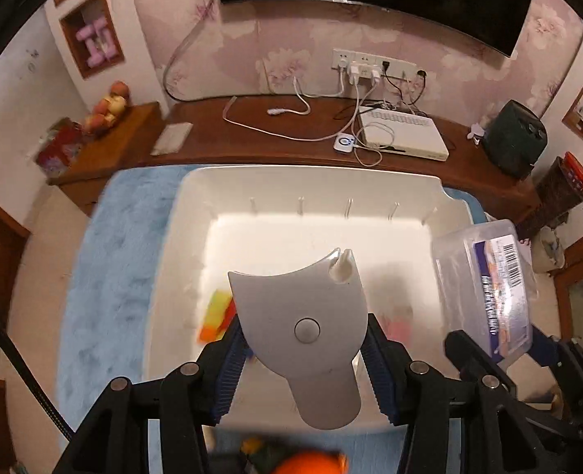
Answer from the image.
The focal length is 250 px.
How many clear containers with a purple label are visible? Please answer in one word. One
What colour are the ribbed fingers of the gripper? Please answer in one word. Black
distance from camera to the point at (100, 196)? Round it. 80 centimeters
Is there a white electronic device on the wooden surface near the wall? Yes, there is.
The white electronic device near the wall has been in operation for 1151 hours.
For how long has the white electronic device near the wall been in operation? It has been in operation for 1151 hours.
